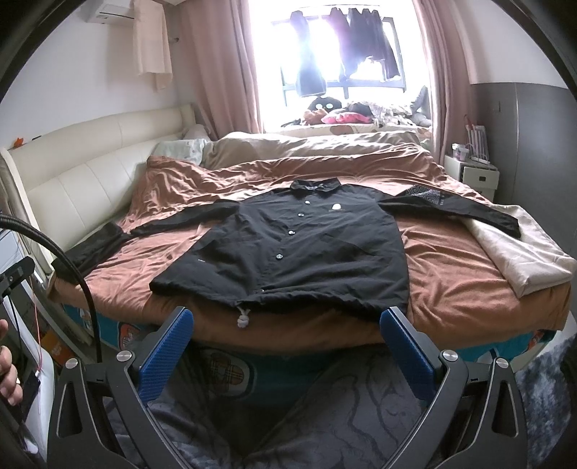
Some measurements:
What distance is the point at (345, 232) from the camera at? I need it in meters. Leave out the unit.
0.481
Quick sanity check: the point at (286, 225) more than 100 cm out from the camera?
no
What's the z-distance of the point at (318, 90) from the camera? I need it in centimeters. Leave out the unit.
200.8
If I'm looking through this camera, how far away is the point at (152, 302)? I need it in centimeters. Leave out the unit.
36.1
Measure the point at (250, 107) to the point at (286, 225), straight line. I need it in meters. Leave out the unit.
1.679
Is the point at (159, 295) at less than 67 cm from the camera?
yes
